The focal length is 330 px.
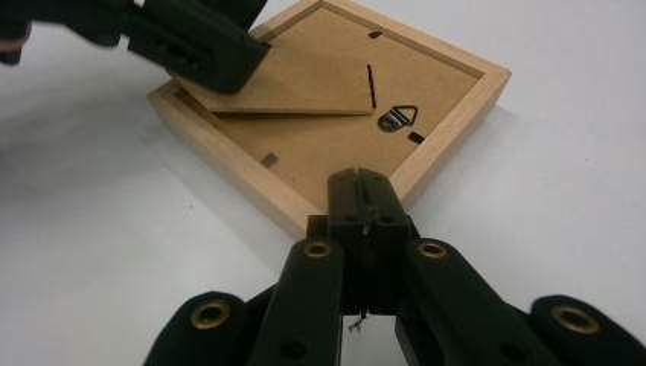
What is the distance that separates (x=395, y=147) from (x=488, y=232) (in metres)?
0.055

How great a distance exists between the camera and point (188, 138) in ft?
0.495

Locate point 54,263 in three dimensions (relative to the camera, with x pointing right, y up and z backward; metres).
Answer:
(-0.116, -0.035, -0.142)

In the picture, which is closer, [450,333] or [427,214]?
[450,333]

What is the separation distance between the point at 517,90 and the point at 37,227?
255mm

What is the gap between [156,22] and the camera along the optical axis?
0.327 feet

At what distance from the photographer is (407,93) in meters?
0.151

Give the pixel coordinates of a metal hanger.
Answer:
(396, 116)

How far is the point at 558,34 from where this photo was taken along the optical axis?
0.697 ft

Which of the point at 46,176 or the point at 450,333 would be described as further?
the point at 46,176

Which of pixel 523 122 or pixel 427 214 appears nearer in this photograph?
pixel 427 214

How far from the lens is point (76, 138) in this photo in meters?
0.180

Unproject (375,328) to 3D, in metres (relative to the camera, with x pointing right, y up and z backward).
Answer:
(0.020, -0.054, -0.123)

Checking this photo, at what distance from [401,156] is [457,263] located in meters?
0.072

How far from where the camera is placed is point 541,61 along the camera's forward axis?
0.655 ft

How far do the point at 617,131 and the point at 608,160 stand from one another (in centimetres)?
2.2

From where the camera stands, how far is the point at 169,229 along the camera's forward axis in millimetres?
148

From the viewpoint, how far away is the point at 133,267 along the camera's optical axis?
0.139 meters
